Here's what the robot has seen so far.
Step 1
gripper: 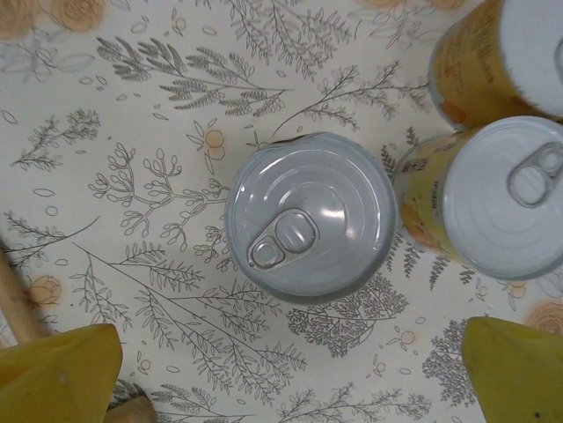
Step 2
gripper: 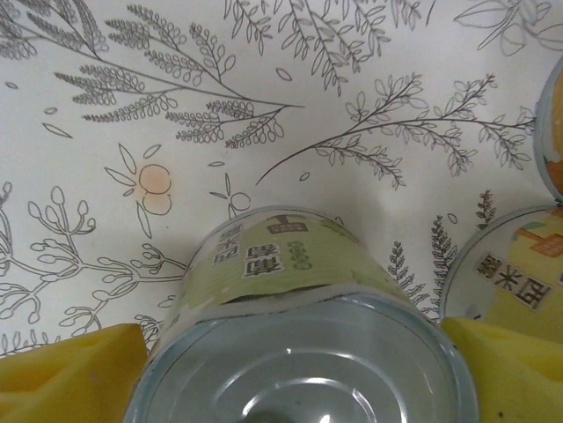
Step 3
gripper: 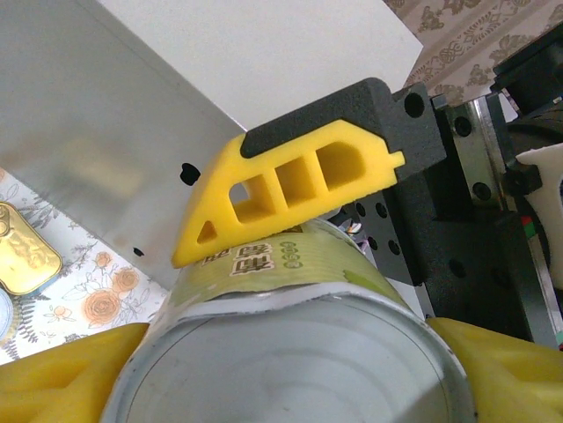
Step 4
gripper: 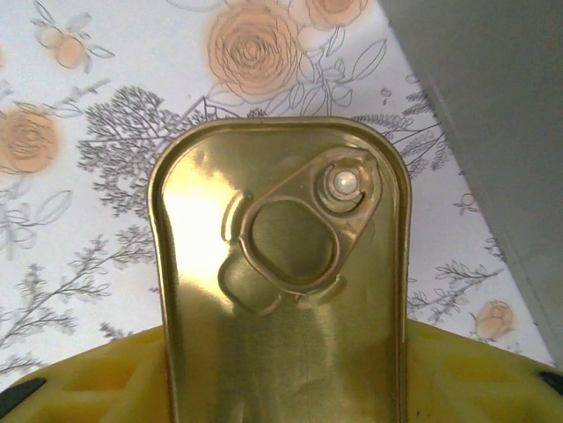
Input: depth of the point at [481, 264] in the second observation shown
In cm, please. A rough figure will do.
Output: 12 centimetres, roughly.
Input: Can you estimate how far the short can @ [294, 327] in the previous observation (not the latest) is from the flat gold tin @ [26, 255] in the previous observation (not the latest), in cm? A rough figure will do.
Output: 39 centimetres or so.
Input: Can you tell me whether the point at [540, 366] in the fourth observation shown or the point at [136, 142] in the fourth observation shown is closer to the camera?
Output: That's the point at [540, 366] in the fourth observation shown.
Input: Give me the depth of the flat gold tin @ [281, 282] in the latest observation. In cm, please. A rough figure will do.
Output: The depth is 8 centimetres.
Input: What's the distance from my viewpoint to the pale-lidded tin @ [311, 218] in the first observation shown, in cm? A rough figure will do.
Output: 15 centimetres or so.
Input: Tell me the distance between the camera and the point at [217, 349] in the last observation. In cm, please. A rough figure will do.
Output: About 8 centimetres.
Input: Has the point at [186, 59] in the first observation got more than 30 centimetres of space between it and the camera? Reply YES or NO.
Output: NO
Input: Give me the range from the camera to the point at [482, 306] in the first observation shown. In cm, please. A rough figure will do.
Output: Around 22 centimetres.
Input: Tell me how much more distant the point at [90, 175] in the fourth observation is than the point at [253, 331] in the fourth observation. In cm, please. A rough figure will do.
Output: My estimate is 7 centimetres.
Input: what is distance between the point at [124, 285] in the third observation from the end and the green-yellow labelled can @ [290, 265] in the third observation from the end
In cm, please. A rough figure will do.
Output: Straight line: 8 centimetres.
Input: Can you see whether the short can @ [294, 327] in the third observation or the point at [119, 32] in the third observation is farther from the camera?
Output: The point at [119, 32] in the third observation.
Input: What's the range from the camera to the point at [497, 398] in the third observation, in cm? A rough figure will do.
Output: Roughly 6 centimetres from the viewpoint.
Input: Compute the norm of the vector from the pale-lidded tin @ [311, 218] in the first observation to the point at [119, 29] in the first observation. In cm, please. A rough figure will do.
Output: Best guess: 16 centimetres.
